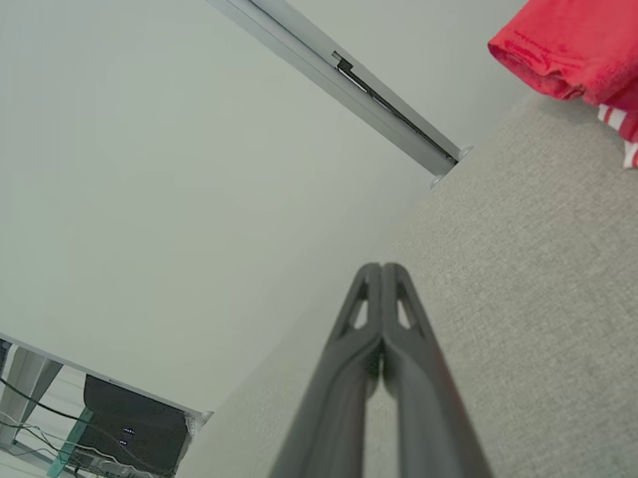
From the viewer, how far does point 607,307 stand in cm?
16.3

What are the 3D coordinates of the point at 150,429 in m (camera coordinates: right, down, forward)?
(-0.767, 0.877, 1.975)

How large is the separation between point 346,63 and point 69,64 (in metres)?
0.43

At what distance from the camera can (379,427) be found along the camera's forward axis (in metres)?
0.26

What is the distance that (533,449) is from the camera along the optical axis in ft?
0.53

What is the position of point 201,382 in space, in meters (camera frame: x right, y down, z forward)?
(-0.316, 0.393, 1.171)

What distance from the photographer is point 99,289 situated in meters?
0.99

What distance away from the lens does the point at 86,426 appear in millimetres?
1801

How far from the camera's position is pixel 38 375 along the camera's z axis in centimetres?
141.0

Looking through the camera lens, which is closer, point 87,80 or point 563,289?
point 563,289

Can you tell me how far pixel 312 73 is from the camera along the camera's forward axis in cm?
64.7

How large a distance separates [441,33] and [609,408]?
0.58 metres

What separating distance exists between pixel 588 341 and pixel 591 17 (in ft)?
0.61

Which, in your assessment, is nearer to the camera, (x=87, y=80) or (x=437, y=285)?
(x=437, y=285)

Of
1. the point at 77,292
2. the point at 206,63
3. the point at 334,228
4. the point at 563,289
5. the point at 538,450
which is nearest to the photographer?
the point at 538,450

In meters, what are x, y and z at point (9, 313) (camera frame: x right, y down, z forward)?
(-0.731, 0.180, 1.074)

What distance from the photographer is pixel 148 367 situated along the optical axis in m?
1.16

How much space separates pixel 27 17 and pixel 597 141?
78.4 cm

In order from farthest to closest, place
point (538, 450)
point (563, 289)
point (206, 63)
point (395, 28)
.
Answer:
point (206, 63) → point (395, 28) → point (563, 289) → point (538, 450)

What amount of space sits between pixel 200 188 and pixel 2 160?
354 mm

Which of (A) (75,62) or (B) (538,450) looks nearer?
(B) (538,450)

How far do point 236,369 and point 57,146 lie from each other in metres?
0.65

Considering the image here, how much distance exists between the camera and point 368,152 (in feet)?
2.32
